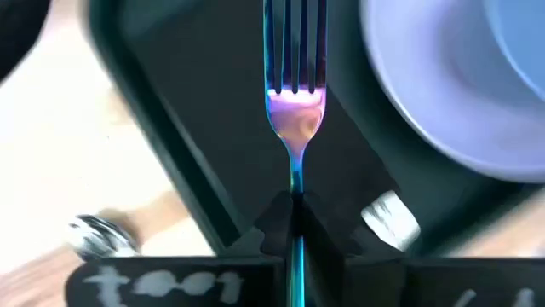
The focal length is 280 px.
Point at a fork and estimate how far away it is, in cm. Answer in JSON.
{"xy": [294, 90], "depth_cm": 11.0}
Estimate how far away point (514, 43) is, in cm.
23.3
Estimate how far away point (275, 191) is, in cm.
23.6
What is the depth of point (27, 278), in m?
0.224
